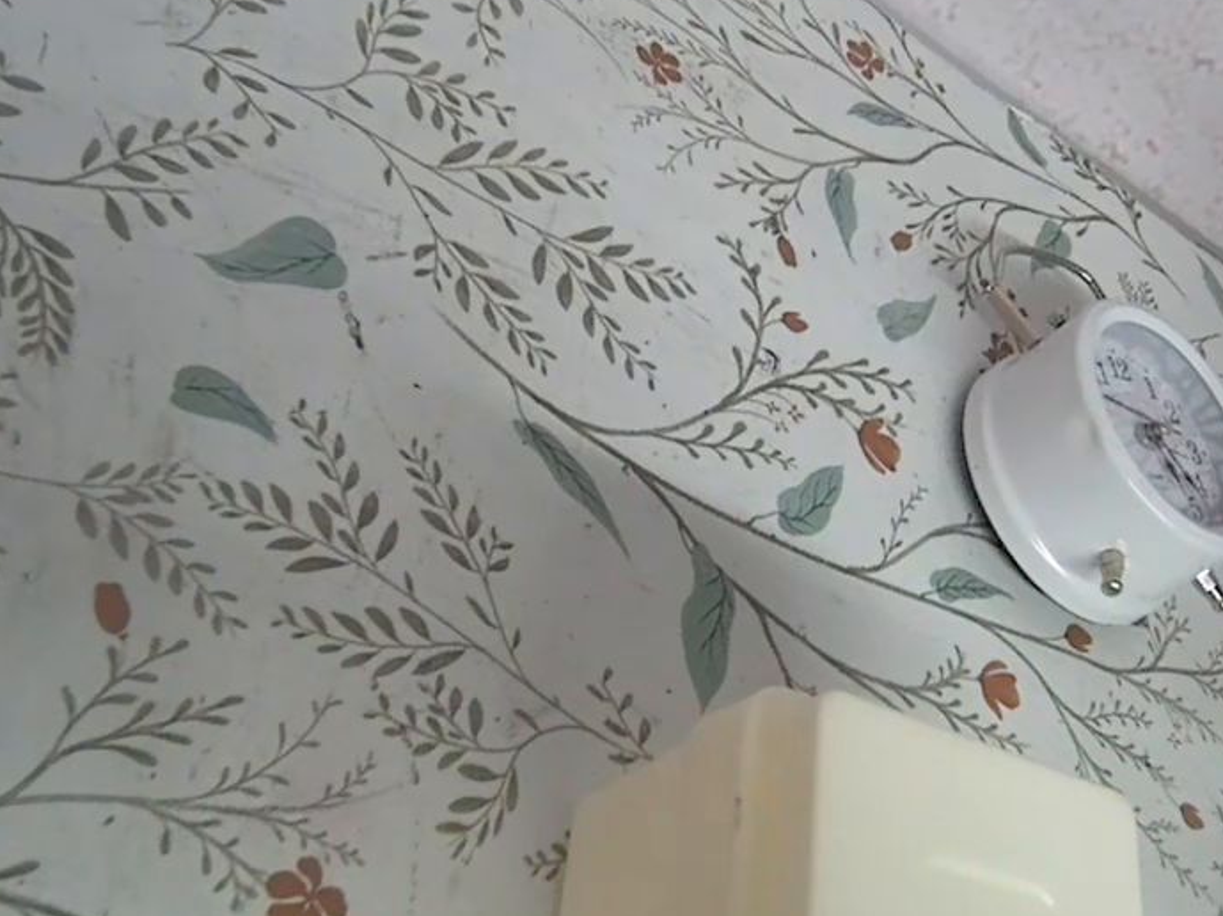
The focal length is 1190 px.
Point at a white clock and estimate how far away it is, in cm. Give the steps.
Location: (1115, 464)
Edge pixels: (1047, 334), (1175, 590)
Size in the image = √((1175 - 1047)² + (590 - 334)²) = 286 px
Physical size ≈ 8.2 cm
Distance from the camera = focal length · physical size / size in the image = 1190 · 8.2 / 286 = 34.1 cm
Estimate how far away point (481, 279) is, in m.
0.308
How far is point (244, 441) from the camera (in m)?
0.254
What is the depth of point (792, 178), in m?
0.390
